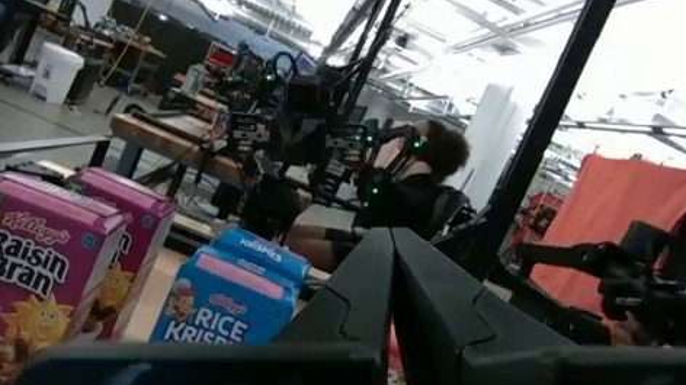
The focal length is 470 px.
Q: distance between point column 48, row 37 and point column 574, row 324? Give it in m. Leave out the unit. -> 5.53
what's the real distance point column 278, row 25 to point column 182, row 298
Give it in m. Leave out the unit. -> 5.00
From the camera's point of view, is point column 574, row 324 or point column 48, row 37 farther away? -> point column 48, row 37
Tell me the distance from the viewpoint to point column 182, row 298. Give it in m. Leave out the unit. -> 0.29
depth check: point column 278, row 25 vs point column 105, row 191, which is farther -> point column 278, row 25
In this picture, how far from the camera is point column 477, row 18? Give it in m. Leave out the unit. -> 4.43
